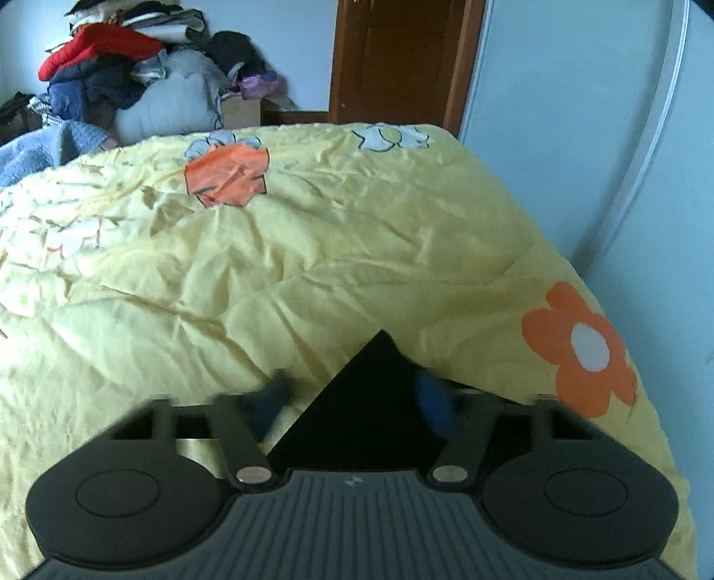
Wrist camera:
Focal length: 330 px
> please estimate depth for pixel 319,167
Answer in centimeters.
The camera is 27.9cm from pixel 319,167.
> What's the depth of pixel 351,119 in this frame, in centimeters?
Estimated at 204.6cm.
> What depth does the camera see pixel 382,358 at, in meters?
0.145m or so.
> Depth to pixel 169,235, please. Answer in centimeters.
The depth is 20.9cm.
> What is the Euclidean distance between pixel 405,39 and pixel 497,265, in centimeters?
Looks like 223.9cm.
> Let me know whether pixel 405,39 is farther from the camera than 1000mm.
yes
